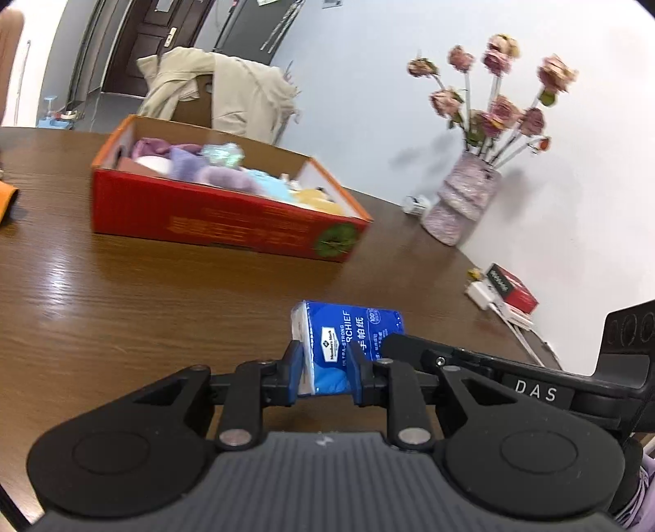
Query: Tell me the distance from the viewpoint to the spot at column 98, row 224.
a) 9.2 inches
b) 4.6 inches
Result: a
Query: Which is closest to the camera between the spot at column 519, row 221 and the spot at column 134, row 195?
a) the spot at column 519, row 221
b) the spot at column 134, row 195
Result: b
Query: What distance is the spot at column 522, row 72 from the camera at?
a) 101.1 inches
b) 23.2 inches
c) 37.9 inches
d) 61.9 inches
Result: b
Query: depth of the spot at column 357, row 418
a) 39.5 inches
b) 4.2 inches
c) 8.9 inches
d) 18.8 inches
Result: c
Query: Which lies at a shorter distance from the camera: the spot at column 518, row 131 or the spot at column 132, row 131?
a) the spot at column 518, row 131
b) the spot at column 132, row 131
Result: b
Query: dist the spot at column 134, row 195 to the spot at column 518, row 131?
a) 6.0 inches
b) 27.7 inches
c) 2.8 inches
d) 12.9 inches
Result: b
Query: From the spot at column 519, row 221, how far is the spot at column 132, row 131?
a) 32.5 inches
b) 16.6 inches
Result: a
